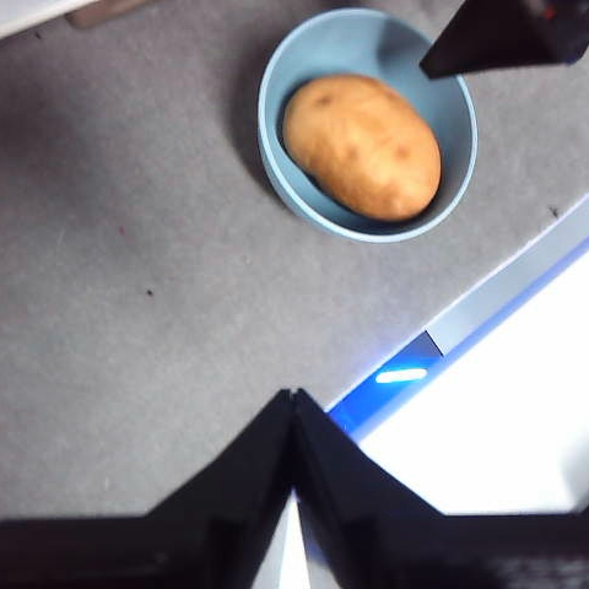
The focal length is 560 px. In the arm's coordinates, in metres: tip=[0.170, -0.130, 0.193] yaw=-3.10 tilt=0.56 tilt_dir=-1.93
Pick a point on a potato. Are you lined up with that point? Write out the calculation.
Potato: at (351, 131)
Where the gripper would land: (212, 400)
Offset right in the image ≈ 0.064 m
Offset up in the image ≈ 0.137 m
Image right, in the arm's axes = (cos(yaw), sin(yaw)) = (cos(-3.10), sin(-3.10)) = (-0.999, -0.042)
Image up, in the arm's axes = (-sin(yaw), cos(yaw)) = (0.042, -0.999)
Move = offset right × image right + offset up × image up = 0.064 × (-0.999, -0.042) + 0.137 × (0.042, -0.999) = (-0.058, -0.140) m
Goal = tip + move = (0.170, -0.130) + (-0.058, -0.140) = (0.112, -0.270) m
Length of the move = √((-0.058)² + (-0.140)²) = 0.152 m
Lined up (within 0.02 m)? 0.152 ≥ 0.02, so no
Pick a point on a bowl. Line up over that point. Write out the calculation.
Bowl: at (365, 42)
Where the gripper would land: (212, 400)
Offset right in the image ≈ 0.077 m
Offset up in the image ≈ 0.194 m
Image right, in the arm's axes = (cos(yaw), sin(yaw)) = (cos(-3.10), sin(-3.10)) = (-0.999, -0.042)
Image up, in the arm's axes = (-sin(yaw), cos(yaw)) = (0.042, -0.999)
Move = offset right × image right + offset up × image up = 0.077 × (-0.999, -0.042) + 0.194 × (0.042, -0.999) = (-0.069, -0.197) m
Goal = tip + move = (0.170, -0.130) + (-0.069, -0.197) = (0.101, -0.327) m
Length of the move = √((-0.069)² + (-0.197)²) = 0.209 m
Lined up to begin with (within 0.02 m)? 0.209 ≥ 0.02, so no
